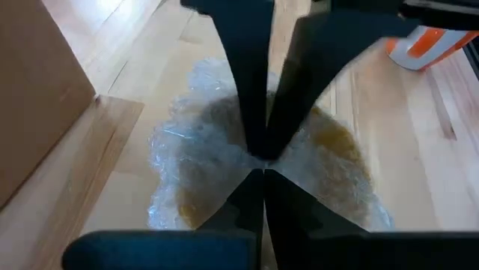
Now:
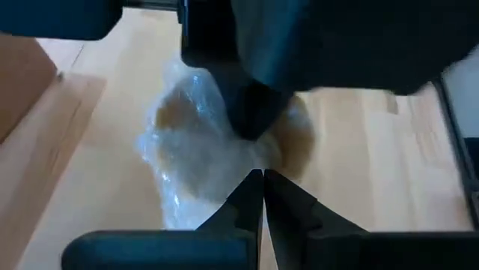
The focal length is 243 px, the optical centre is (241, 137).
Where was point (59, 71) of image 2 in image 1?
[97, 95]
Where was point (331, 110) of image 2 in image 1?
[381, 135]
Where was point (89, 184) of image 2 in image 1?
[123, 217]
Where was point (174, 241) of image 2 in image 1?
on the gripper
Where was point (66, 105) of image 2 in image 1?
[102, 131]
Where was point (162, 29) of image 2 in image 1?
[197, 53]
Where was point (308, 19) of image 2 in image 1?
moved
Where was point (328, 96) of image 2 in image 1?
[375, 119]
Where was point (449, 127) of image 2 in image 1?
out of view
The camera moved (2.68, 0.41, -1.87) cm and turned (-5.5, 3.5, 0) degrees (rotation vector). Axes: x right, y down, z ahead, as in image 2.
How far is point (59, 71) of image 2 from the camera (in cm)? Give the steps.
Match in image 1: (97, 95)
Lens distortion: small
Corrected for the turn = (97, 95) rotated by (5.5, -3.5, 0) degrees = (73, 68)
Parallax in x = 73 - 59 = 14 px
Pixels from centre = 73 - 241 = -168 px
Depth = (focal length * move right - pixels from centre * move ahead) / parallax = (243 * 2.68 - (-168) * (-1.87)) / 14 = (651.24 - 314.16) / 14 = 337.08 / 14 = 24.1 cm
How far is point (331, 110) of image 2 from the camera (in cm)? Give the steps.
Match in image 1: (381, 135)
Lens distortion: small
Corrected for the turn = (381, 135) rotated by (5.5, -3.5, 0) degrees = (363, 112)
Parallax in x = 363 - 331 = 32 px
Pixels from centre = 363 - 241 = 122 px
Depth = (focal length * move right - pixels from centre * move ahead) / parallax = (243 * 2.68 - 122 * (-1.87)) / 32 = (651.24 - (-228.14)) / 32 = 879.38 / 32 = 27.5 cm
